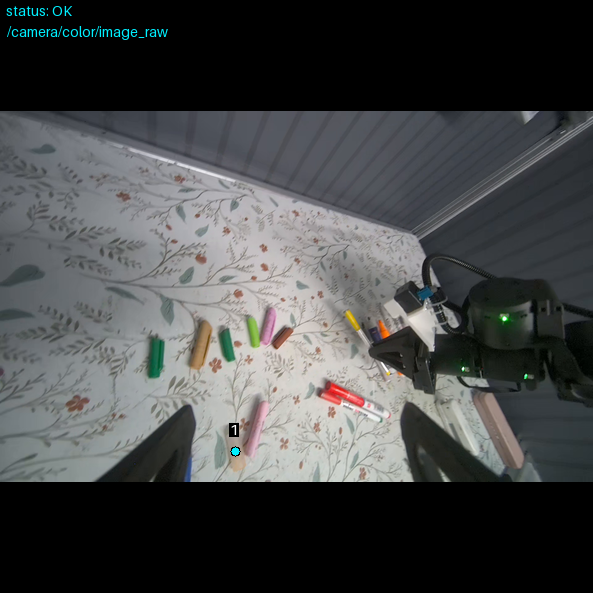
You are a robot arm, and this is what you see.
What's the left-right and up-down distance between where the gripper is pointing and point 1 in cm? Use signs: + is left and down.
[6.9, 17.0]
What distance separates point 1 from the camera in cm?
24.1
